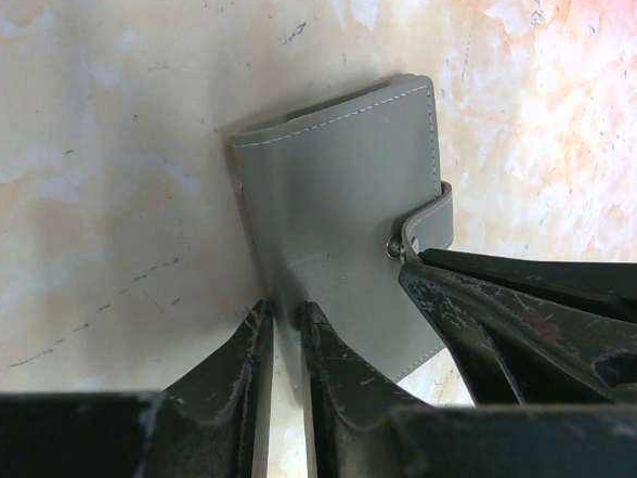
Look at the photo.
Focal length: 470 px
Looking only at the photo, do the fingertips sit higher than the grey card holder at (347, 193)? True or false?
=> False.
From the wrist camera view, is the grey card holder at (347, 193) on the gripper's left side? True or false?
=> false
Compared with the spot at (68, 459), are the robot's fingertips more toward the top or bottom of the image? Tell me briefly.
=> The robot's fingertips are closer to the top edge than the spot at (68, 459).
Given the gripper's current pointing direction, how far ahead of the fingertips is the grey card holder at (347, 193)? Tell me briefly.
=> The grey card holder at (347, 193): 2.8 centimeters.
